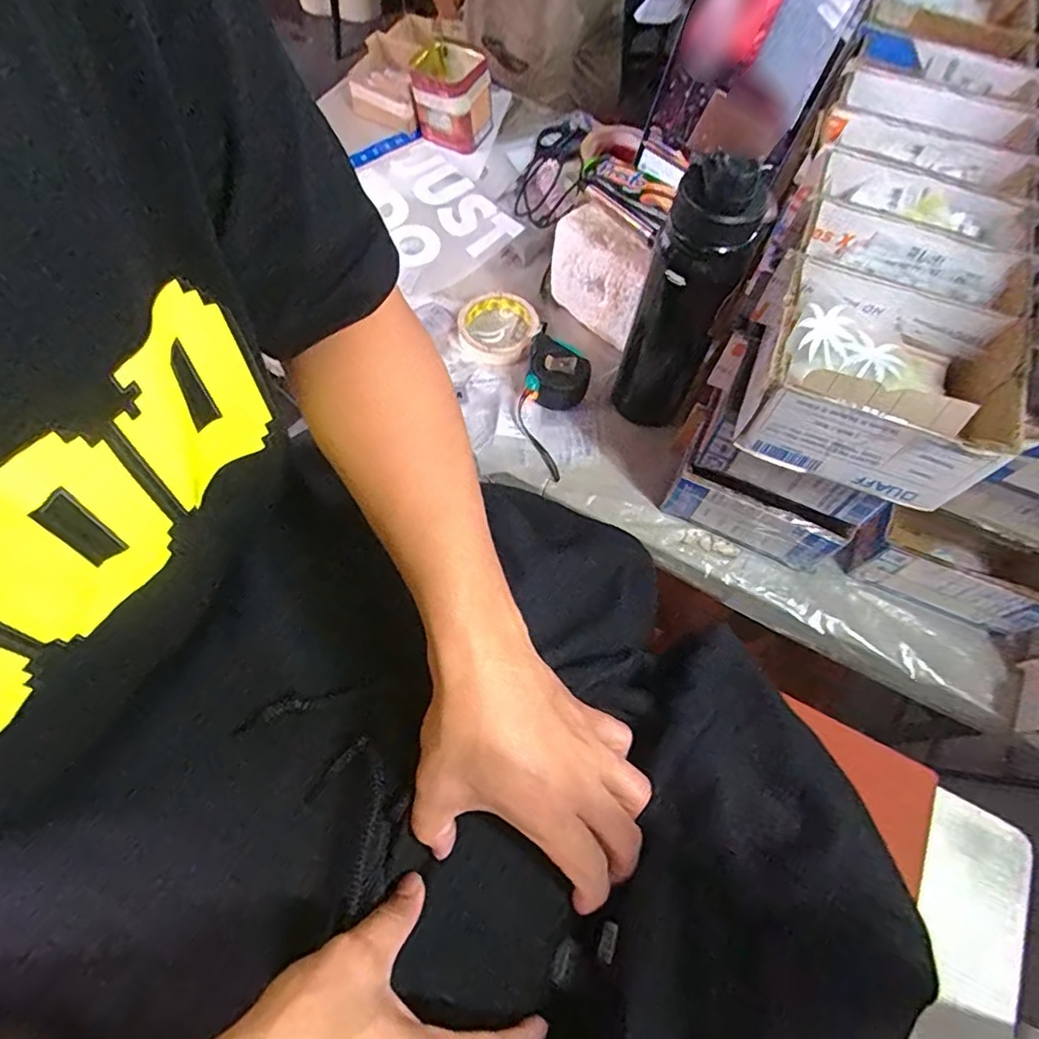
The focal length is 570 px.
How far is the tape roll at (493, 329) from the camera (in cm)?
67.5
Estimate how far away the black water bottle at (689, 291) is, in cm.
54.1
